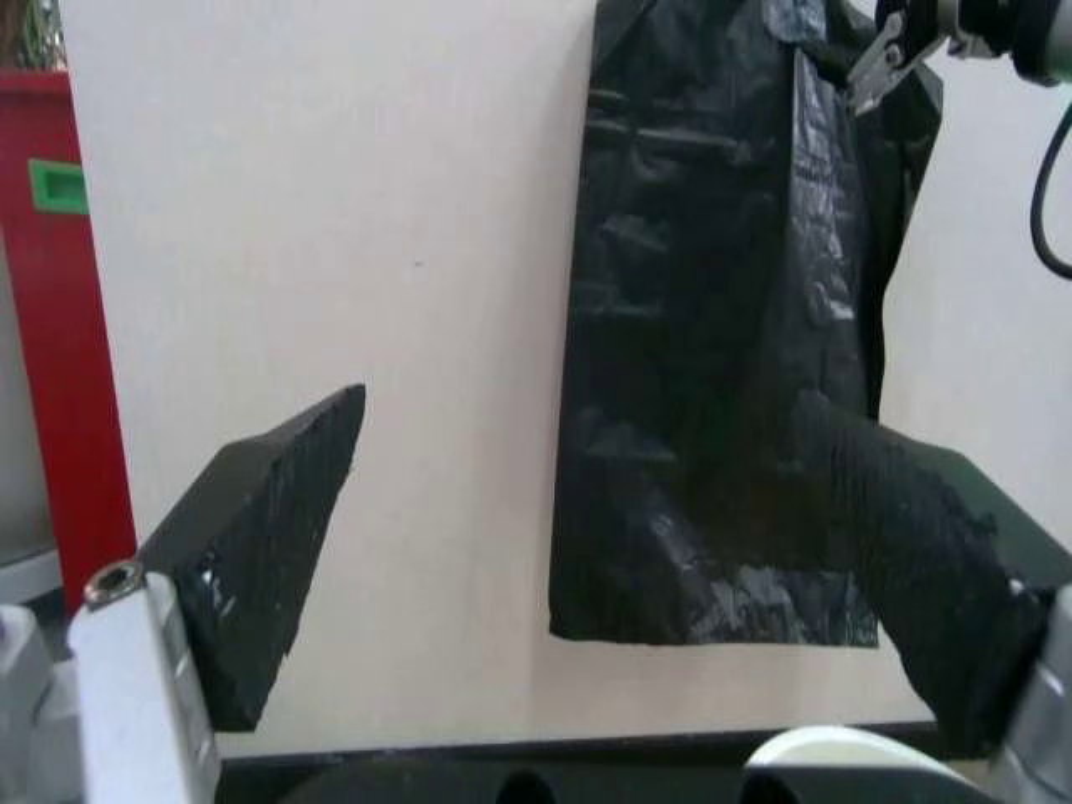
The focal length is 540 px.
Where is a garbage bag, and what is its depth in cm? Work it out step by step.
Position in the image: (746, 208)
Edges: (570, 306), (882, 337)
Size in the image = √((882 − 570)² + (337 − 306)²) = 314 px
True size ≈ 29.3 cm
Distance = focal length × true size / size in the image = 540 × 29.3 / 314 = 50.4 cm
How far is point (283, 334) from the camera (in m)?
0.50
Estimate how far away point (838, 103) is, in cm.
46.4
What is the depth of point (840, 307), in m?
0.48
